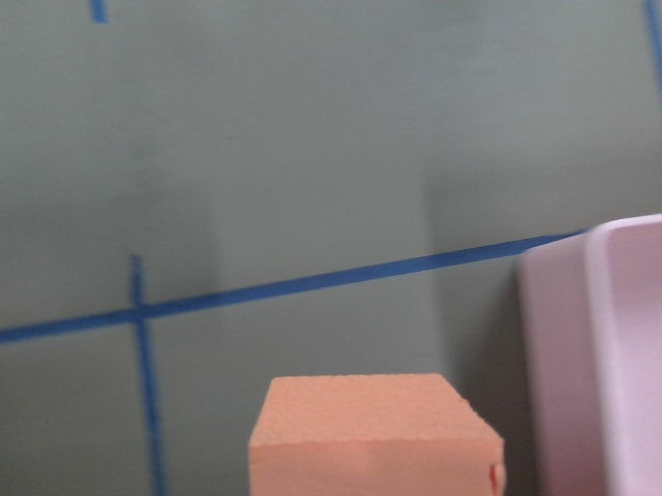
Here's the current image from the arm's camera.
Measured from the camera, pixel column 387, row 296 is 13.7in away.
Out of pixel column 345, row 329 and pixel column 278, row 429, the one further from the camera is pixel column 345, row 329.
Pixel column 232, row 376 is at a depth of 13.3in.
Pixel column 416, row 193 is at a depth of 13.9in.
